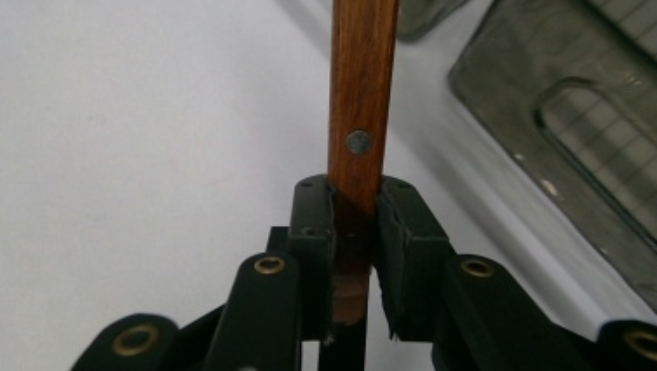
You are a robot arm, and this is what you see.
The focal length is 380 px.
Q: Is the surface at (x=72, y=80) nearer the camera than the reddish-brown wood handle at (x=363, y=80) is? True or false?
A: false
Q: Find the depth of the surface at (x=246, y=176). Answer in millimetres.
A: 163
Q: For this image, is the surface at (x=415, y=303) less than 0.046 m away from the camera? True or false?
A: false
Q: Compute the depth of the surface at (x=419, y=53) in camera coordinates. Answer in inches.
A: 6.7
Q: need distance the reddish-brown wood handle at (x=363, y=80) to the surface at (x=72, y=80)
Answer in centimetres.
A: 16.4
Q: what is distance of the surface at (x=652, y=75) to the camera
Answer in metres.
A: 0.089
